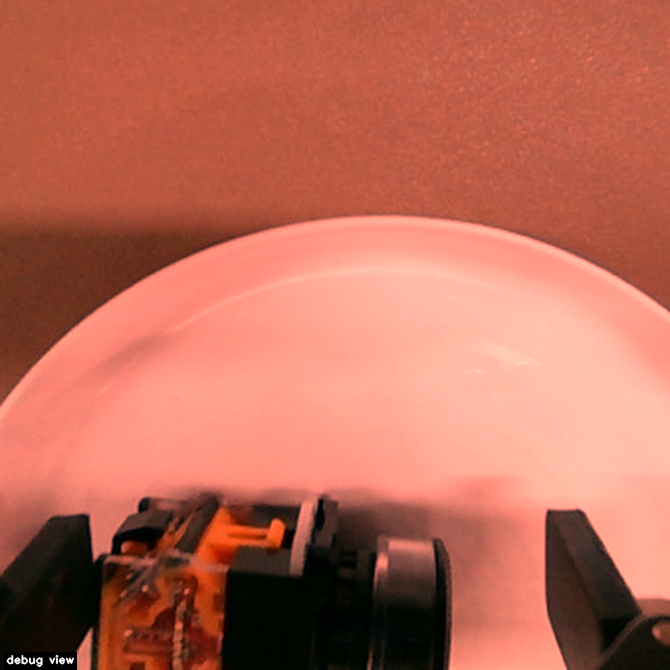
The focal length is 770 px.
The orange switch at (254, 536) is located 1.9 cm from the end effector's fingertips.
